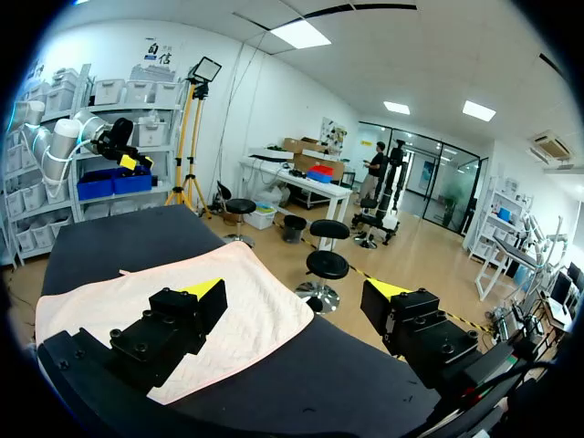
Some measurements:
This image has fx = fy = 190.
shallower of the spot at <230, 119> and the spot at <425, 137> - the spot at <230, 119>
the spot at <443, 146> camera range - 3.12 m
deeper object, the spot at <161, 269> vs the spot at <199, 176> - the spot at <199, 176>
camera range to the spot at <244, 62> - 1.84 m
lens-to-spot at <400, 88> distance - 2.12 m
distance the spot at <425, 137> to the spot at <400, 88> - 1.83 m
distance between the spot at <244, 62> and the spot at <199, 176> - 1.62 m
